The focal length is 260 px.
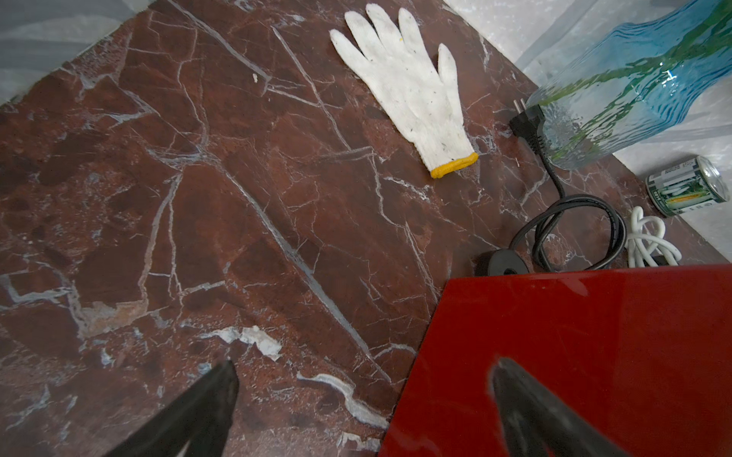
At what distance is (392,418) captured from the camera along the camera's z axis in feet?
0.677

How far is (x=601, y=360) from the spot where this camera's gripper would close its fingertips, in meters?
0.116

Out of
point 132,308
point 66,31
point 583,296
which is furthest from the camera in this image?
point 66,31

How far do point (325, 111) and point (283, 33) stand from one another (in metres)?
0.088

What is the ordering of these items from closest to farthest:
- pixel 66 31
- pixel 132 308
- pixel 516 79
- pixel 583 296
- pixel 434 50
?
1. pixel 583 296
2. pixel 132 308
3. pixel 66 31
4. pixel 434 50
5. pixel 516 79

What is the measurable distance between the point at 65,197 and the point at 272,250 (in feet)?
0.441

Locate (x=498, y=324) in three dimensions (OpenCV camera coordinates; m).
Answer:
(0.093, 0.064, 0.178)

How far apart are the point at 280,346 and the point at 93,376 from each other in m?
0.107

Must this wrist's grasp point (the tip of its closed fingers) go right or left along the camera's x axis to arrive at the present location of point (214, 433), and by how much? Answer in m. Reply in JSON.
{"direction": "left", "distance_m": 0.049}

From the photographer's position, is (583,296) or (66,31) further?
(66,31)

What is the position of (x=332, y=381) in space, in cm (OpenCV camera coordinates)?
(-2.4, 11.2, 19.8)

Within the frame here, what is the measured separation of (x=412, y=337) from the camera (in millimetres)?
230

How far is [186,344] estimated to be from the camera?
17.3cm

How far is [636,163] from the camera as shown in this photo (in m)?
0.451

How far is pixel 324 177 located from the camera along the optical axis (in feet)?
0.779

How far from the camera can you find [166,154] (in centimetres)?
19.6

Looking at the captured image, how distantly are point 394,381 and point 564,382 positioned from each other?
12.4 cm

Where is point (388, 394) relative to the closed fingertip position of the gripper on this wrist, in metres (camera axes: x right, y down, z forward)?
(0.020, 0.078, 0.115)

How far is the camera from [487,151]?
1.069 ft

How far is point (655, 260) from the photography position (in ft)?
1.126

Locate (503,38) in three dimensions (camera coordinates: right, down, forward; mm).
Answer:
(220, -279, 405)

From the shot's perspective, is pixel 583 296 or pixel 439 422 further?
pixel 439 422

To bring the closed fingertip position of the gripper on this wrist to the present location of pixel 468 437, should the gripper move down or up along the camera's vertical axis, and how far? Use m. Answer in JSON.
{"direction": "down", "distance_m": 0.065}

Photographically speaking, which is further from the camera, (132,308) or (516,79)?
(516,79)

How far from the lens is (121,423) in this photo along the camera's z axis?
0.154m

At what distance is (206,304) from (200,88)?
0.551ft

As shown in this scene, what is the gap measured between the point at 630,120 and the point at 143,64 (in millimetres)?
489
